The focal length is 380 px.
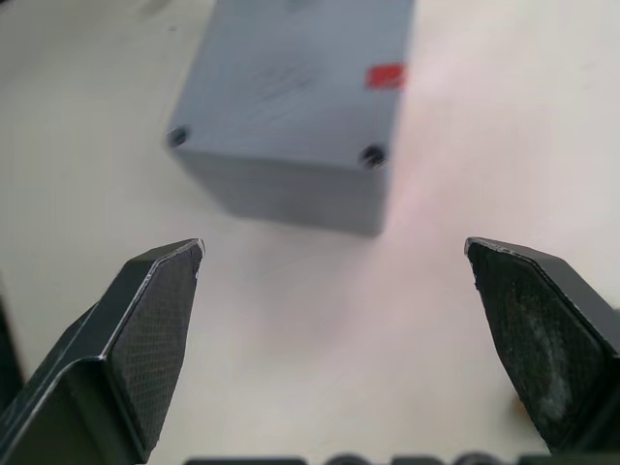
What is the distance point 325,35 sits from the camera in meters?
0.125

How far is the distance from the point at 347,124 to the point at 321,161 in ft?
0.047

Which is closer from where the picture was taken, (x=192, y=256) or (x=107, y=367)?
(x=107, y=367)

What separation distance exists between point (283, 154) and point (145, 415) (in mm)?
77

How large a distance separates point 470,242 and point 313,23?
0.089 meters

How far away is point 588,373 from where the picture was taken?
0.059 m

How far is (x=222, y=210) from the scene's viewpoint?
0.175 m

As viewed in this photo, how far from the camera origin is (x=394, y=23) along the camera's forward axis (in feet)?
0.400

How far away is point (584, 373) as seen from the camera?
6.0 cm

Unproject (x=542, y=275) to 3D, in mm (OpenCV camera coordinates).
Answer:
(44, 9, 71)

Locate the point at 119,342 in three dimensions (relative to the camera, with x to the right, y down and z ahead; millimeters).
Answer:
(-30, 18, 59)

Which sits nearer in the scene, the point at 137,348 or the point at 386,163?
the point at 137,348

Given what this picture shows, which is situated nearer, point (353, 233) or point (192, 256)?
point (192, 256)

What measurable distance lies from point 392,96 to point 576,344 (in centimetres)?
8.2

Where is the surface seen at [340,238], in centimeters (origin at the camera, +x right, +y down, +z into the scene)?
(1.3, 0.4, 16.7)

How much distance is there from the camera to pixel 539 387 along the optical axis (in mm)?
72

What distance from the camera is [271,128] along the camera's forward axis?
0.385 feet

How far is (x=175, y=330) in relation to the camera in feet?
0.265

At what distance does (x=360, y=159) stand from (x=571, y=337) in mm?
68

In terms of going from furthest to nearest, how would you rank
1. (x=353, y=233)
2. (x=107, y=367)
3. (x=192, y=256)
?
(x=353, y=233) > (x=192, y=256) > (x=107, y=367)

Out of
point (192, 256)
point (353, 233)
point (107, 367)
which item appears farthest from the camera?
point (353, 233)

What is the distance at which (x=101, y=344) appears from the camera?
57 millimetres

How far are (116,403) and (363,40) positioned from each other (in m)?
0.120
